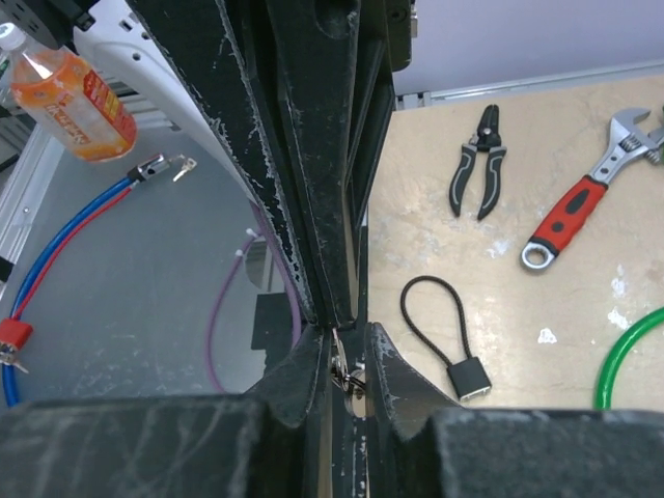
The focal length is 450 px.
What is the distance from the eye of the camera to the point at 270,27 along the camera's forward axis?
9.6 cm

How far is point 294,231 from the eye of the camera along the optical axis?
4.32 inches

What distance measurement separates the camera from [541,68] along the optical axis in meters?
0.631

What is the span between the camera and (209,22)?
8.9 cm

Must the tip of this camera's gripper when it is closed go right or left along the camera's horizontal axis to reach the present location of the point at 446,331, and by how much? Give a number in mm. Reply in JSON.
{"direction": "right", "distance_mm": 112}

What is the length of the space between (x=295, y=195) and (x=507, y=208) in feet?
1.497

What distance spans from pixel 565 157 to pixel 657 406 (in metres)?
0.289

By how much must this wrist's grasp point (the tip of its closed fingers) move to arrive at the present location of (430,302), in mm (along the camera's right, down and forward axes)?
(99, 29, 330)

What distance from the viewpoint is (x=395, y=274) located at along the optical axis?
50.5 cm

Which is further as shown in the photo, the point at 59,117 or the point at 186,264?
the point at 59,117

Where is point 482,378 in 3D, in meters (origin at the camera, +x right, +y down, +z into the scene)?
(0.140, 0.120, 0.408)

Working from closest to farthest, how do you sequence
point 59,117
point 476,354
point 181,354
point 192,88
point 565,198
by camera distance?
point 192,88, point 476,354, point 565,198, point 181,354, point 59,117

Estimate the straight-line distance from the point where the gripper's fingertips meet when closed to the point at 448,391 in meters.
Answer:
0.319

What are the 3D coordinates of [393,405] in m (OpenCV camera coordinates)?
(0.011, 0.027, 0.077)

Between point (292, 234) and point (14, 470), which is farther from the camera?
point (292, 234)

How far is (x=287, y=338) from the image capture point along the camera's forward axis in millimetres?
491

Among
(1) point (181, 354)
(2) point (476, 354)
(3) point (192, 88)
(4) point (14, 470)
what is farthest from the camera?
(1) point (181, 354)

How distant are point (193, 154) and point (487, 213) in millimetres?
428

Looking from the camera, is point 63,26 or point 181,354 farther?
point 181,354

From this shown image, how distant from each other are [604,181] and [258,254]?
1.333 feet

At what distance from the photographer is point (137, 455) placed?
3.1 centimetres

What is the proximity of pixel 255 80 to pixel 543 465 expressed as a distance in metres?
0.086

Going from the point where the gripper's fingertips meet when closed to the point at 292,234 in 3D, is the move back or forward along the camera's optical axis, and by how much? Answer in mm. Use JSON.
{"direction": "back", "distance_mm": 37}

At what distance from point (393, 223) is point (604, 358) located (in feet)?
0.859

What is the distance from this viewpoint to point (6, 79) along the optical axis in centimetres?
102.1

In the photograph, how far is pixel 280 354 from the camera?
484 millimetres

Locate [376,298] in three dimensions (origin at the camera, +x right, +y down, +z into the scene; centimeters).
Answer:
(4.9, 5.5, 49.6)
